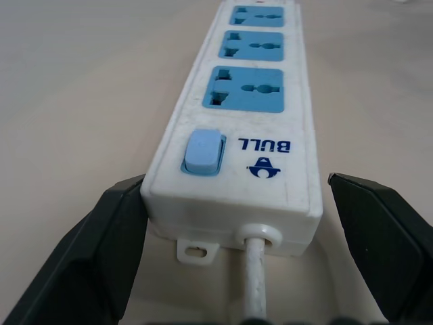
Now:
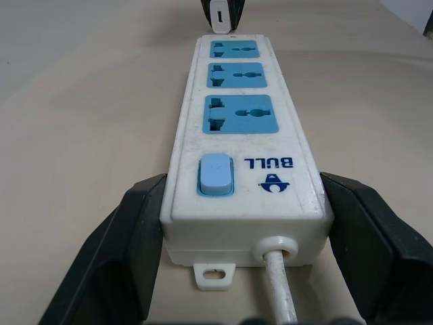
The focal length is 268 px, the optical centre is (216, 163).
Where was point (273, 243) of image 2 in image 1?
moved
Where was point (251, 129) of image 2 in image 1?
moved
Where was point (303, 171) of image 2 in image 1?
moved
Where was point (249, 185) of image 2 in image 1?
moved
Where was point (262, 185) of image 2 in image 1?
moved
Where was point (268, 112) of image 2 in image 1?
moved
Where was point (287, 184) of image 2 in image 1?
moved
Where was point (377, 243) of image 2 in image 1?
on the gripper
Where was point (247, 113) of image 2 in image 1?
moved
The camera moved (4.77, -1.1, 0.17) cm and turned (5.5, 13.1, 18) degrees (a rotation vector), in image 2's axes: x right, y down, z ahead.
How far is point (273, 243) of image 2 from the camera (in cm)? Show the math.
Same point in image 1: it moved, so can't triangulate
Depth by eye ≈ 8.6 cm
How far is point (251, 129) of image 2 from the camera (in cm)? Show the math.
Same point in image 1: it moved, so can't triangulate
Depth by eye ≈ 11.0 cm
